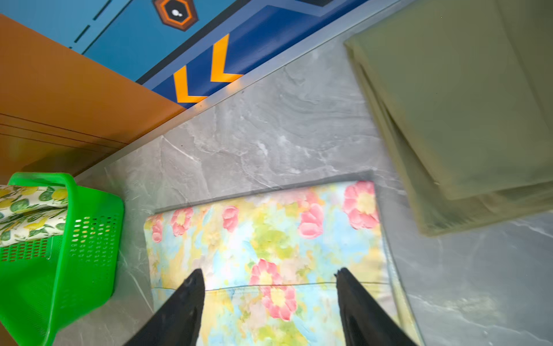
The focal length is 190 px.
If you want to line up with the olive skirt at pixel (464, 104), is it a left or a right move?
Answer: right
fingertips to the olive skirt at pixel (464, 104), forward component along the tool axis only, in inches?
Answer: 4.3
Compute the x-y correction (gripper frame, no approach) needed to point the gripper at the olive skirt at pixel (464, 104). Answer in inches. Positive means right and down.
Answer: (6.7, -2.3)
